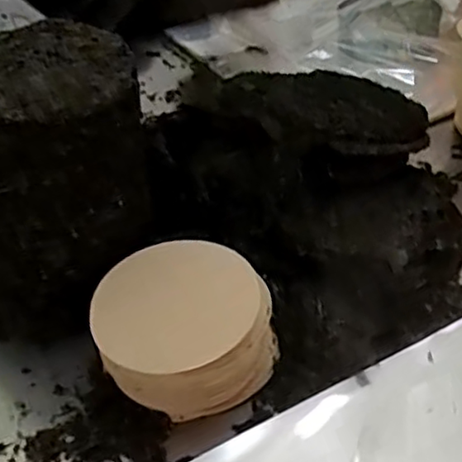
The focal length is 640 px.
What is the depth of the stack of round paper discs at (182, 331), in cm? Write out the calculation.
Edges: (90, 331), (273, 331)
Physical span ≈ 16.4 cm
Span in pixels = 273 − 90 = 183 px
Depth = focal length × physical span ÷ span in pixels = 640 × 16.4 ÷ 183 = 57.4 cm
